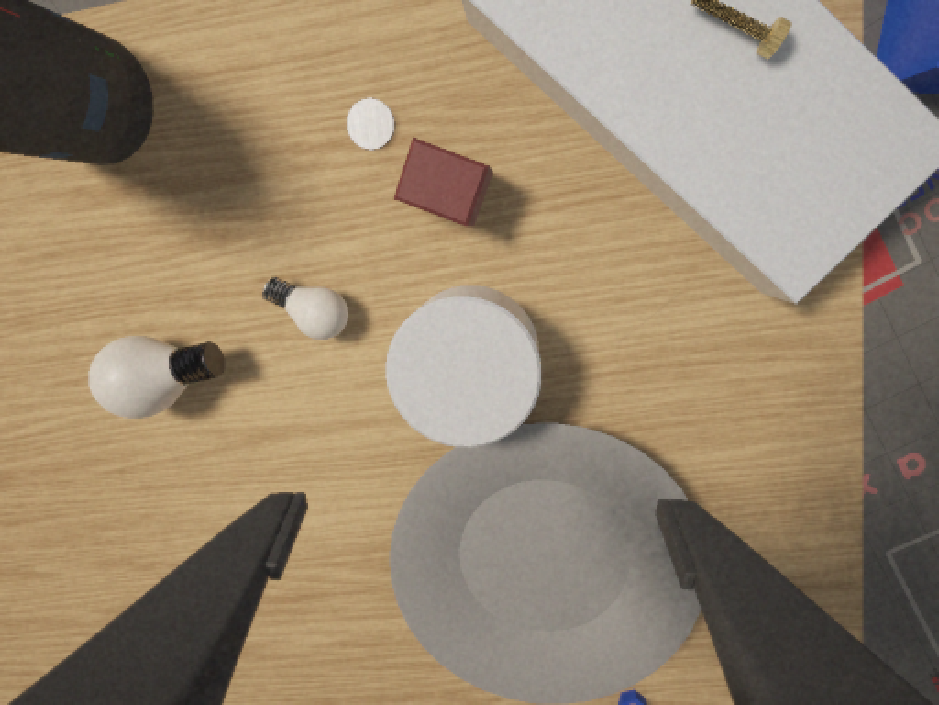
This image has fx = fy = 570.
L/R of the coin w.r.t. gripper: Left.
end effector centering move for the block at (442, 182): 16 mm left, then 33 mm up.
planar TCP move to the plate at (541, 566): 31 mm right, then 148 mm down.
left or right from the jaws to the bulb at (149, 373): Left.
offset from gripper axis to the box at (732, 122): 88 mm right, then 56 mm up.
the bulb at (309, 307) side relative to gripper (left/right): Left.
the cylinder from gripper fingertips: 111 mm.
